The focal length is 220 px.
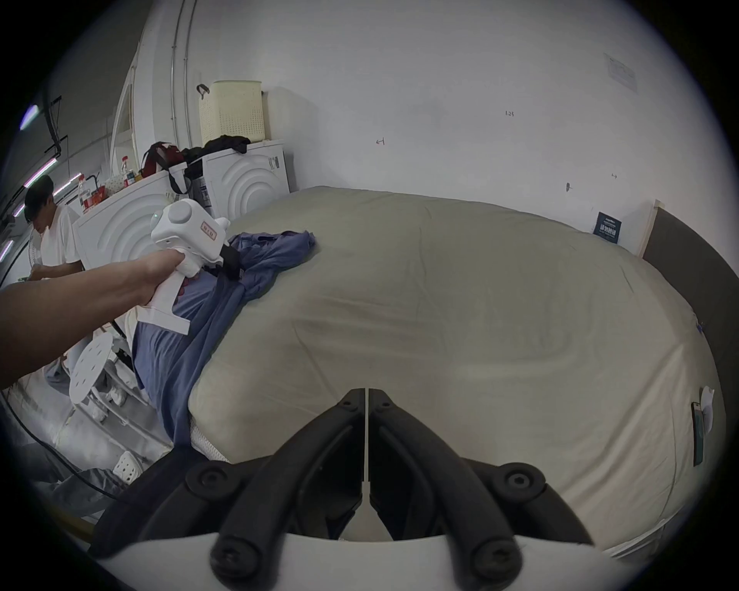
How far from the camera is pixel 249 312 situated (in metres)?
0.339

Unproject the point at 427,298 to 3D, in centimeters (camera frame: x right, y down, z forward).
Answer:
(9.2, 0.4, 34.3)

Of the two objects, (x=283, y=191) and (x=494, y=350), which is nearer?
(x=494, y=350)

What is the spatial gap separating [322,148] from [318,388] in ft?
4.444

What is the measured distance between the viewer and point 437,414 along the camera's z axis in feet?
0.654

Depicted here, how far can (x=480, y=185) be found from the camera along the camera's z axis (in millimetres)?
890

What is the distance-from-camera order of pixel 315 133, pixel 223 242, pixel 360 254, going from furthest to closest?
pixel 315 133, pixel 360 254, pixel 223 242

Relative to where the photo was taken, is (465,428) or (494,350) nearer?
(465,428)

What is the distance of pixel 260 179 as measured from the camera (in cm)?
101.0

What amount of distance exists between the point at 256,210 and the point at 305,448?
1.071 meters

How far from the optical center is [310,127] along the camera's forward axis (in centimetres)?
104.8

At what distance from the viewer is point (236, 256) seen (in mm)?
349

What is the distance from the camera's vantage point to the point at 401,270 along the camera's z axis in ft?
1.342

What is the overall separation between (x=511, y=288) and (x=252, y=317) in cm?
46.1

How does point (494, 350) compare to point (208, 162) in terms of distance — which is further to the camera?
point (208, 162)

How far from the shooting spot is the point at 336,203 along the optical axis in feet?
2.719

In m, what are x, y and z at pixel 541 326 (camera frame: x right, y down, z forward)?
(0.273, 0.048, 0.276)

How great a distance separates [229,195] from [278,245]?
0.768 metres

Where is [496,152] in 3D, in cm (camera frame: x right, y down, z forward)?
(59.0, -66.9, 76.0)

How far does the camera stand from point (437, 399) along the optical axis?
0.212 m

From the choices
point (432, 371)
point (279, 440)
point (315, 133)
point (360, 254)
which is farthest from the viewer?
point (315, 133)

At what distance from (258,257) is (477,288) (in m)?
0.430

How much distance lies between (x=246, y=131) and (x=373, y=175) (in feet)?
2.858
